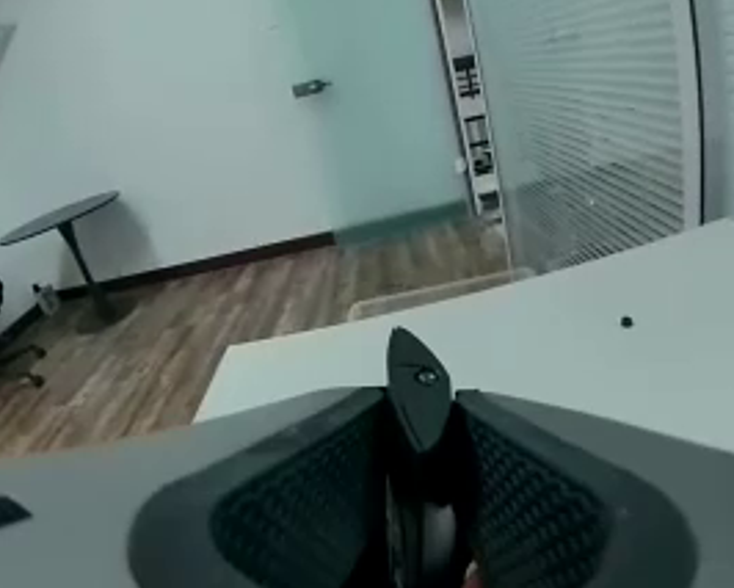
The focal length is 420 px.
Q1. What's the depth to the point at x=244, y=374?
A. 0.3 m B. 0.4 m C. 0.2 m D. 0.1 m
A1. B. 0.4 m

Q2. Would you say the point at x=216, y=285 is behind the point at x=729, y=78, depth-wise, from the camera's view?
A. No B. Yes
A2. B. Yes

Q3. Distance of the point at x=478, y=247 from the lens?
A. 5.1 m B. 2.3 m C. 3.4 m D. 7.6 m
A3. B. 2.3 m

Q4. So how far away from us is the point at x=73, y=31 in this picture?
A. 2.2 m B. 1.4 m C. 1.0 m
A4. A. 2.2 m

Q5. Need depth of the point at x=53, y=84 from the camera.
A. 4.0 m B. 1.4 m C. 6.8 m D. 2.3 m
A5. D. 2.3 m

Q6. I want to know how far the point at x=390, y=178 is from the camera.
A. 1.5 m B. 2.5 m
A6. B. 2.5 m

